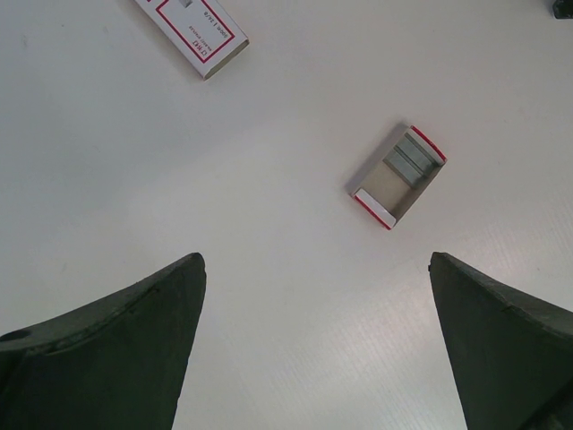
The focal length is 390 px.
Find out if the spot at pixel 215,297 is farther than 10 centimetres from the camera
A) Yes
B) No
A
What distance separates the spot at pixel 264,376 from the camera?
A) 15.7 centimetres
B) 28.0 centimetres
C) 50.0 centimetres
B
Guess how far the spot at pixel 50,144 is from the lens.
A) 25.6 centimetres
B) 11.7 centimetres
A
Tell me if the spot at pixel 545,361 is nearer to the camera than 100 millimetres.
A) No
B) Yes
B
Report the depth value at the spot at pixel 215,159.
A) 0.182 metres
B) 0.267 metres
B
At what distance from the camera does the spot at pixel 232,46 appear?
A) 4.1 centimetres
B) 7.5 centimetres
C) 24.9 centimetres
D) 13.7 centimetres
C
